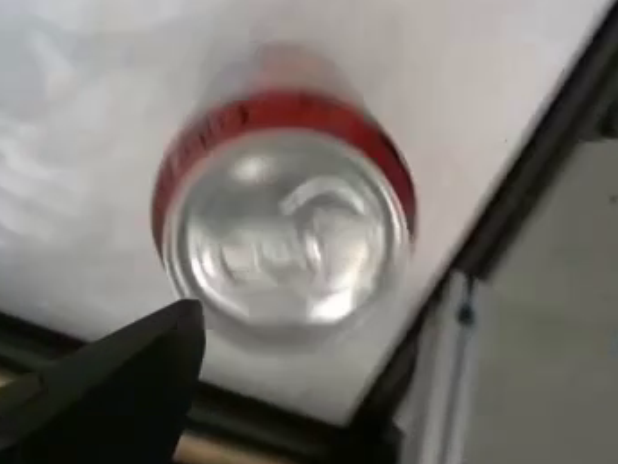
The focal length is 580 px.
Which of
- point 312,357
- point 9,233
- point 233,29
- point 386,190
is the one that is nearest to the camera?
point 386,190

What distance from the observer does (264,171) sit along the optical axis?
0.124 meters

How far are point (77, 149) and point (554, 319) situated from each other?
3.377 feet

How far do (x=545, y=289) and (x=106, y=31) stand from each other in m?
0.979

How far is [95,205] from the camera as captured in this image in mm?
252

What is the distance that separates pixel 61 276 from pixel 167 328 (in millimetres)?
190

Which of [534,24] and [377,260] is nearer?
[377,260]

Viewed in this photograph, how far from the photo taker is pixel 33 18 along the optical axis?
0.220 metres

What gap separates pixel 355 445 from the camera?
30.3 cm

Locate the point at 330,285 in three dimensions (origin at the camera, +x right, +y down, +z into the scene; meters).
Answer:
(0.005, 0.012, 0.132)

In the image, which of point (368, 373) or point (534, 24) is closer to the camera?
point (534, 24)

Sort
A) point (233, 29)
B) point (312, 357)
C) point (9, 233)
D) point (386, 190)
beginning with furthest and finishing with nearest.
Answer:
1. point (312, 357)
2. point (9, 233)
3. point (233, 29)
4. point (386, 190)

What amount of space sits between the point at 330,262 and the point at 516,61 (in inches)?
6.24

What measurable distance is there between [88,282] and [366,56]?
0.158 m

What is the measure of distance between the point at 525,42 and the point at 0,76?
0.689ft

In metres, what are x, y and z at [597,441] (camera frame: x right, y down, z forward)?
(0.648, 0.471, 1.264)

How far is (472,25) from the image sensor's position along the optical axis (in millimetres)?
232

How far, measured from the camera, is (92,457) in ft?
0.253

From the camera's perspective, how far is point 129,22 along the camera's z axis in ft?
0.731

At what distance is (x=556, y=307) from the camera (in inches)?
41.95

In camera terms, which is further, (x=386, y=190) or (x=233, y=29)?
(x=233, y=29)

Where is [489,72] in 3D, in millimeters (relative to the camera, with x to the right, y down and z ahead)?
(77, -67, 241)

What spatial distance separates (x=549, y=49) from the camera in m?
0.238
